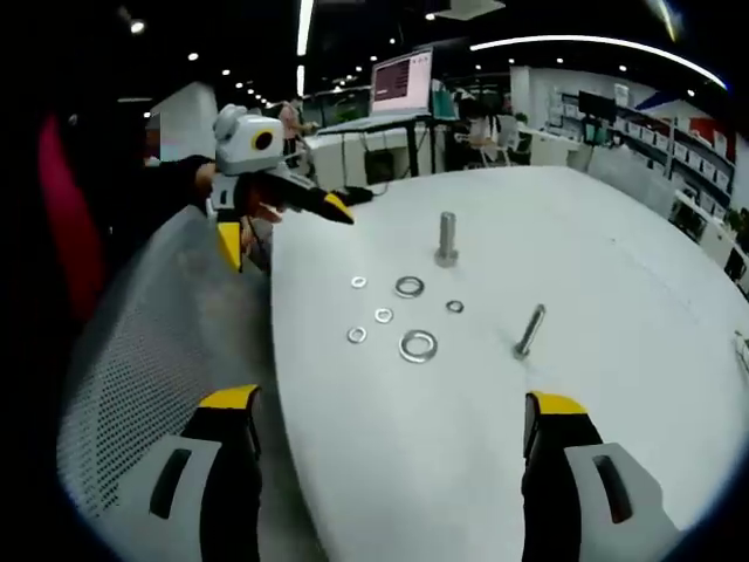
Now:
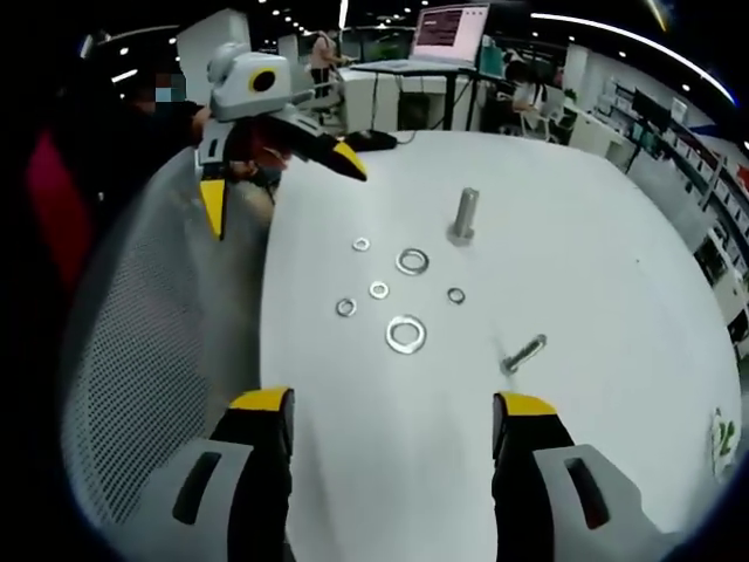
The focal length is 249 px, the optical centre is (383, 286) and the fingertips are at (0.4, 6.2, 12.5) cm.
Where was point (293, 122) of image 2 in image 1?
[286, 178]
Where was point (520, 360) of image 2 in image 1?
[528, 339]
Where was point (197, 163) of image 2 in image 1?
[211, 209]
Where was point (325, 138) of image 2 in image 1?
[316, 191]
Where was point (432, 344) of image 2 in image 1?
[444, 350]
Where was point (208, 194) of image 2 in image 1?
[226, 233]
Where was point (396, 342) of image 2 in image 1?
[409, 354]
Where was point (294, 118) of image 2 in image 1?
[287, 175]
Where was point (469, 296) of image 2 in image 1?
[467, 305]
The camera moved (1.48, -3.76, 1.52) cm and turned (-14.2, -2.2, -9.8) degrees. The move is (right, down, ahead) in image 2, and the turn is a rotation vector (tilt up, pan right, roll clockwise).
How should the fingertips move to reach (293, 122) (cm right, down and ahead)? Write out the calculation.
In image 1: (286, 178)
Lens distortion: too large to triangulate
Estimated depth ≈ 19.9 cm
Right of the camera ≈ -9.1 cm
Down from the camera ≈ -16.6 cm
From the fingertips = (right, down, depth) - fingertips = (-9.1, -16.6, 19.9) - (0.4, 6.2, 12.5) = (-9.5, -22.8, 7.4) cm
Between the fingers? no
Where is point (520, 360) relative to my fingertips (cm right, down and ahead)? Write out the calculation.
In image 1: (528, 339)
Lens distortion: large, but it has little effect on this depth
With the camera's turn undone = (528, 339) rotated by (14.2, 2.2, 9.8) degrees = (530, 302)
Shift in y = 302 - 360 = -58 px
Pixels from centre = 302 - 286 = 16 px
Depth = (focal length × move down - pixels from centre × move ahead) / shift = (249 × (-3.76) - 16 × 1.52) / (-58) = (-936.24 - 24.32) / (-58) = -960.56 / (-58) = 16.6 cm
Right of the camera ≈ 10.6 cm
Down from the camera ≈ 5.7 cm
From the fingertips = (right, down, depth) - fingertips = (10.6, 5.7, 16.6) - (0.4, 6.2, 12.5) = (10.2, -0.5, 4.1) cm
Between the fingers? no
